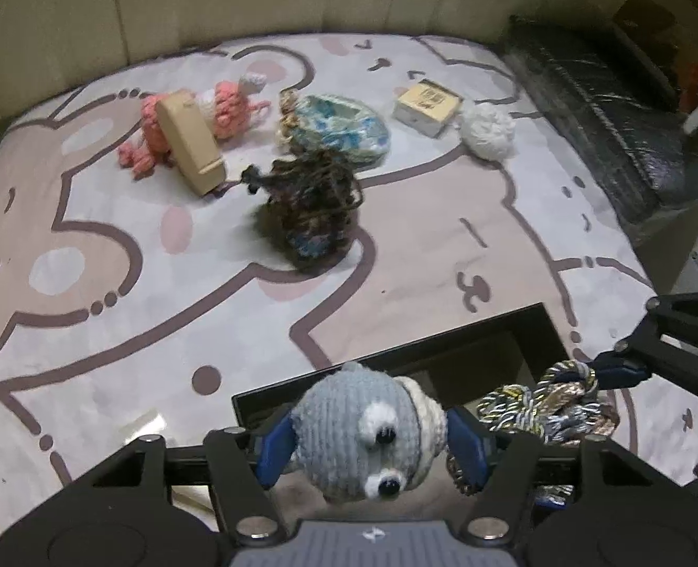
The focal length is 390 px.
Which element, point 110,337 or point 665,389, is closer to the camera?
point 110,337

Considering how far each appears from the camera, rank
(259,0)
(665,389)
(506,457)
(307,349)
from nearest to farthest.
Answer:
(506,457) < (307,349) < (665,389) < (259,0)

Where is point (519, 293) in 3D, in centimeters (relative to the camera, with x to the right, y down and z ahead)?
(14.8, 0.7, 31.6)

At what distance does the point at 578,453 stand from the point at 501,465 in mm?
22

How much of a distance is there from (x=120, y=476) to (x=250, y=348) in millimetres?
189

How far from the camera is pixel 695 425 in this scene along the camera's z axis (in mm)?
289

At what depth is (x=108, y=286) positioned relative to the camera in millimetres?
264

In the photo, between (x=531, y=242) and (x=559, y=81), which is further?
(x=559, y=81)

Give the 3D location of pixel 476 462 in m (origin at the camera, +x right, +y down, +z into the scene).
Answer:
(0.033, 0.047, 0.090)

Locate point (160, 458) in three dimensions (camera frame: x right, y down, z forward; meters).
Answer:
(-0.044, 0.040, 0.076)

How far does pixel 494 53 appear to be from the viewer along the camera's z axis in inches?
19.92

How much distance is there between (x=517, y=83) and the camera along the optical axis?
1.584 feet

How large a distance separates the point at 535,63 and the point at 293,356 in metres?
0.51

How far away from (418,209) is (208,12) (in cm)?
38.2

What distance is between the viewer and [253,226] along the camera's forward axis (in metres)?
0.30

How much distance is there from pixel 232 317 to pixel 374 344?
10.3cm

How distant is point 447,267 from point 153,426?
253 millimetres

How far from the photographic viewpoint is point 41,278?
0.26 m

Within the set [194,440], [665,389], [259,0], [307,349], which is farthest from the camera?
[259,0]

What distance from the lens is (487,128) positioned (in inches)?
14.64

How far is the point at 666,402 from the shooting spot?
0.30 meters

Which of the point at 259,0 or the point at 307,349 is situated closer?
the point at 307,349

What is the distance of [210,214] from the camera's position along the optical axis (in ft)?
1.00
